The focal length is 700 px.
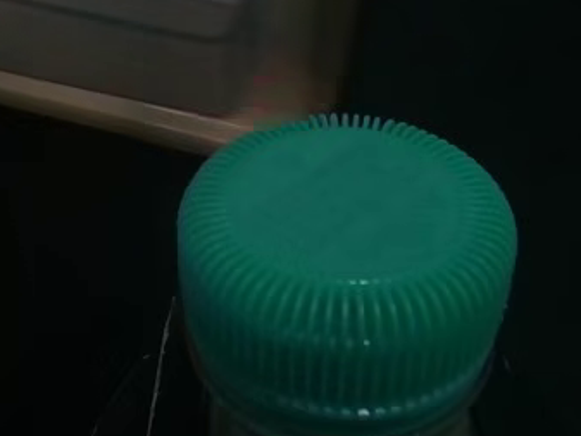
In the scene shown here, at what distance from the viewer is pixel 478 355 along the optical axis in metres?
0.068

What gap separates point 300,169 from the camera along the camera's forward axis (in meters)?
0.071

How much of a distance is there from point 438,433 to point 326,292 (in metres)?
0.020

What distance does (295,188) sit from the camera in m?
0.069

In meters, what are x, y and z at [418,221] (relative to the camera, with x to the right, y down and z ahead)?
(0.012, 0.000, 0.066)

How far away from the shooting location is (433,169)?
2.93 inches

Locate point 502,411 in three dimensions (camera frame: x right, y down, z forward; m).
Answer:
(0.022, 0.020, 0.077)

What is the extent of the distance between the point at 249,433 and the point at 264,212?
2.1cm

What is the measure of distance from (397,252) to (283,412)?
1.8cm

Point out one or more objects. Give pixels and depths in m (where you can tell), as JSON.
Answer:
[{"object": "green cap", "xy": [343, 271], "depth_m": 0.061}, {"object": "dark floor mat", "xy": [14, 333]}]

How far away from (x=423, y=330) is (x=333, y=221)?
0.012 meters

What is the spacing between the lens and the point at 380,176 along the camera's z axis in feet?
0.235

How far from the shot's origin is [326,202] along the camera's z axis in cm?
6.7

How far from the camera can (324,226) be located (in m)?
0.064

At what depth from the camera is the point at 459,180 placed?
74 millimetres
